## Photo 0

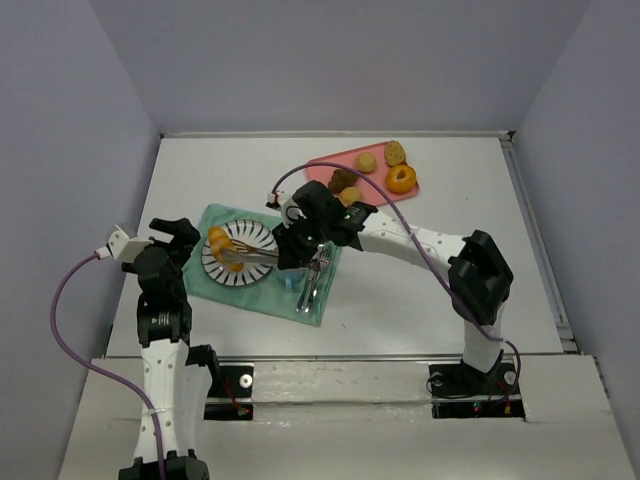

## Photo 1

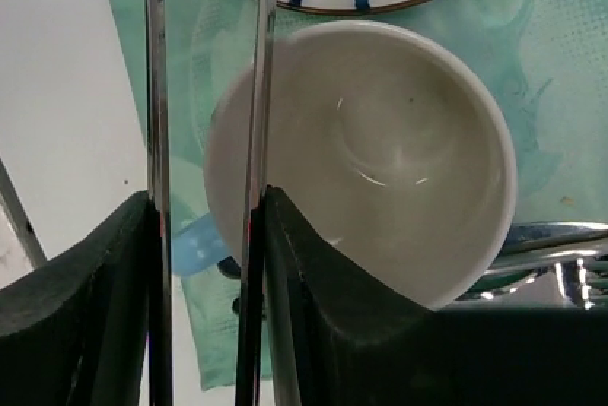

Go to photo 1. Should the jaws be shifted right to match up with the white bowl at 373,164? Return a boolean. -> true
